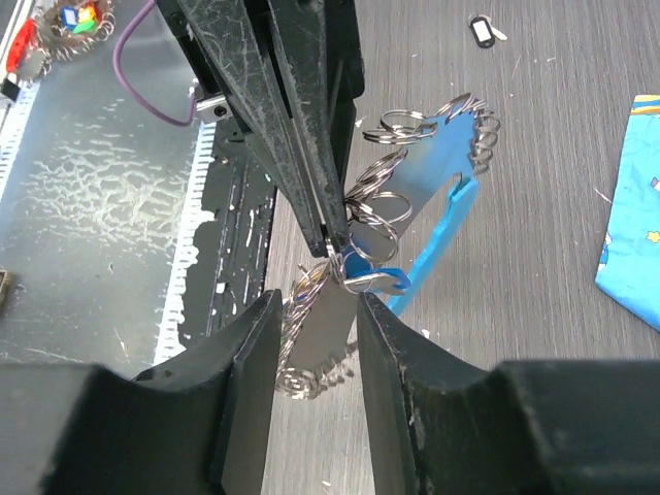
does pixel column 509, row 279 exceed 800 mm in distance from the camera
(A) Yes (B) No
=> B
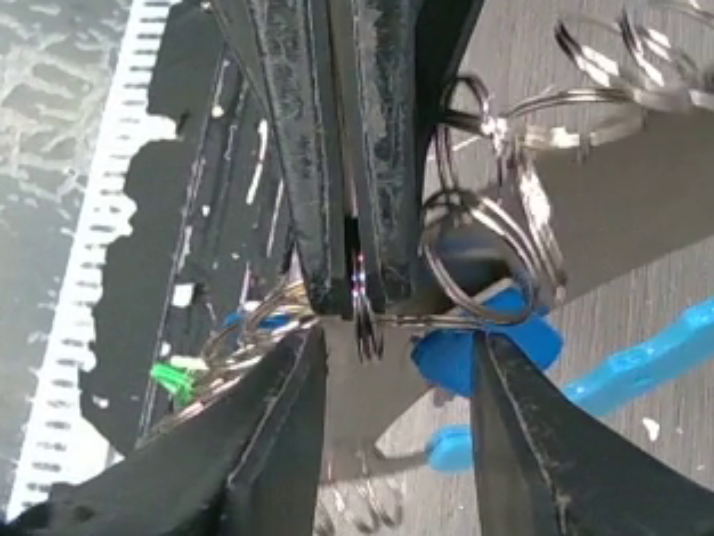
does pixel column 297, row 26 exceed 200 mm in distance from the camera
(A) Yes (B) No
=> B
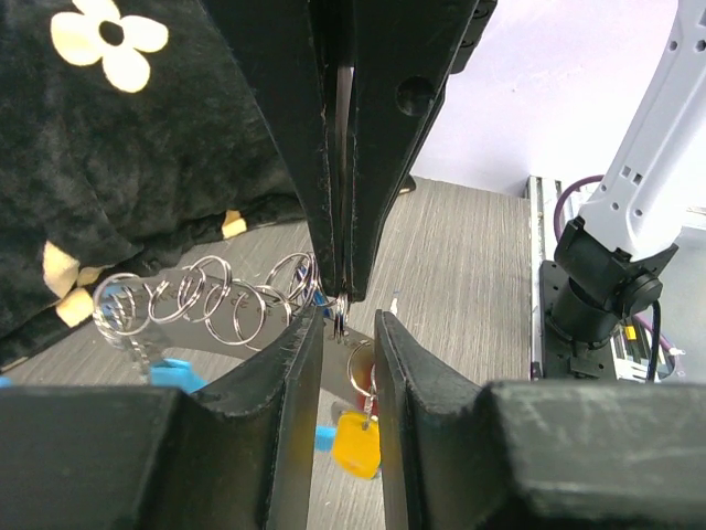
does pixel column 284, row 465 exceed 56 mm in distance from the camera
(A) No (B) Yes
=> B
